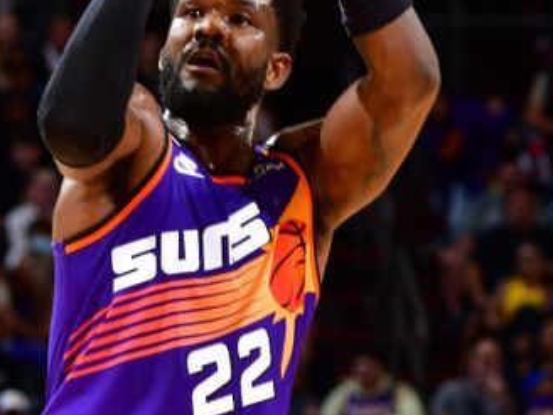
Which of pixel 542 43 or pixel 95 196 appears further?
pixel 542 43

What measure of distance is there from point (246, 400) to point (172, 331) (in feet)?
0.78

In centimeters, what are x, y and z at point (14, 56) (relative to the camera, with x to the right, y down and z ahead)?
(-211, -122, 1856)

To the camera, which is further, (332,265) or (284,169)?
(332,265)

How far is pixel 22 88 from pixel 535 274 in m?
4.33

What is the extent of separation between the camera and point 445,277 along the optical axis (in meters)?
18.7

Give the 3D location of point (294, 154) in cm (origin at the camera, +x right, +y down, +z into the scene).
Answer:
(4, -13, 575)

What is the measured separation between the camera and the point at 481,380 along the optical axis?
16.7m

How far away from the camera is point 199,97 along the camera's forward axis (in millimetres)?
5499

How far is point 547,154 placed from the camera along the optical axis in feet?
63.6

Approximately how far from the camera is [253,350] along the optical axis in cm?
534

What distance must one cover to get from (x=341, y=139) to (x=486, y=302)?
40.1ft

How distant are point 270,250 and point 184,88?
439mm

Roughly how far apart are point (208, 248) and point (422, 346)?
43.2ft

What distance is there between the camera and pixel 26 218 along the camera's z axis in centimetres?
1698

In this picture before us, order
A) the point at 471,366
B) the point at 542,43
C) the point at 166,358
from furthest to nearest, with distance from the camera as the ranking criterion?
the point at 542,43 → the point at 471,366 → the point at 166,358

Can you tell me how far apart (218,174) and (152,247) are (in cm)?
34

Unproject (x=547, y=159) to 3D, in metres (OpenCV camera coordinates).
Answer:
(2.25, -0.40, 19.34)

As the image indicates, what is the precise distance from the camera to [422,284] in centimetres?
1920

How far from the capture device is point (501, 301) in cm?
1759

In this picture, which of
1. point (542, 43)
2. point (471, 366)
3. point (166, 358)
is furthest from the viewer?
point (542, 43)

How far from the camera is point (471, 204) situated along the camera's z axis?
19.1 meters
